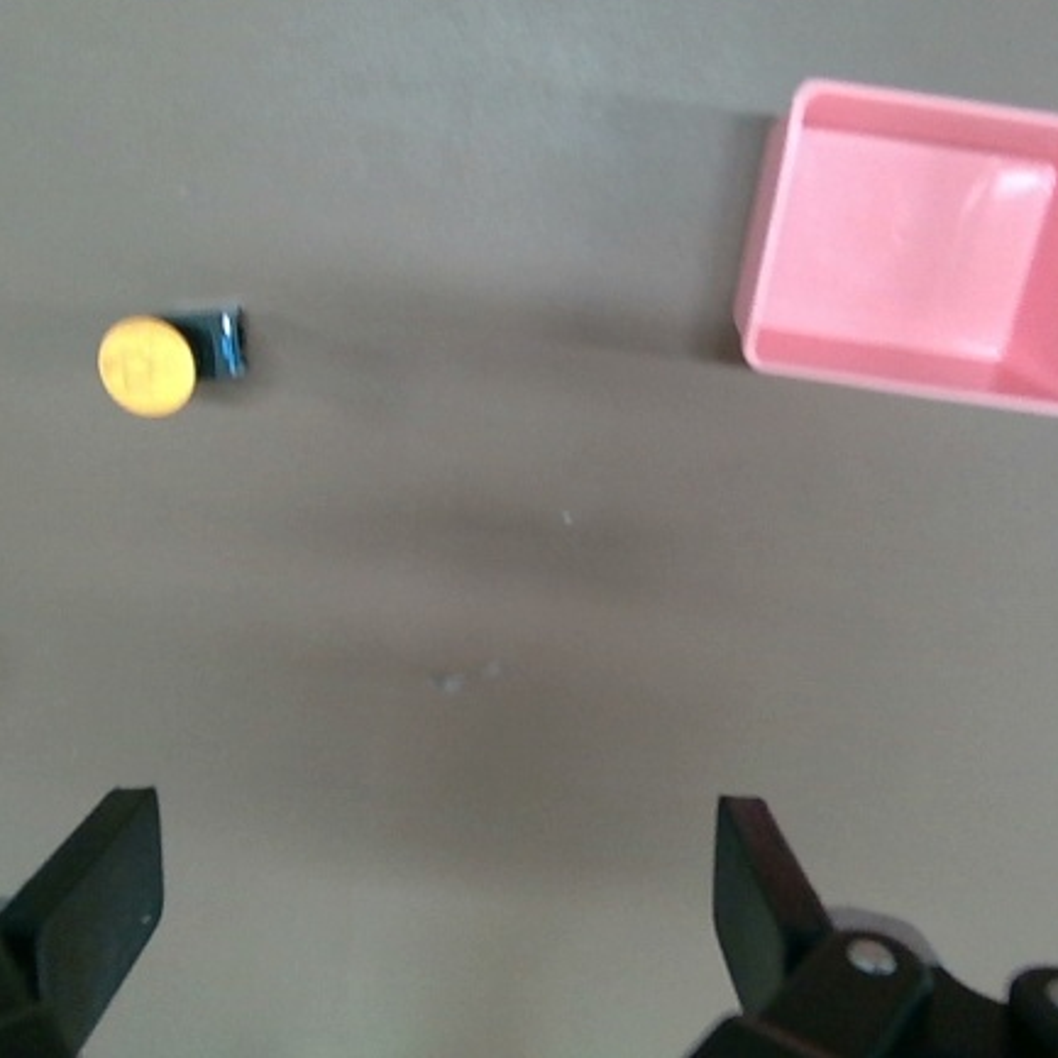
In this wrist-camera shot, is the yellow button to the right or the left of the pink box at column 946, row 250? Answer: left
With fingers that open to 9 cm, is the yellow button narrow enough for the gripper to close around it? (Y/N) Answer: Y
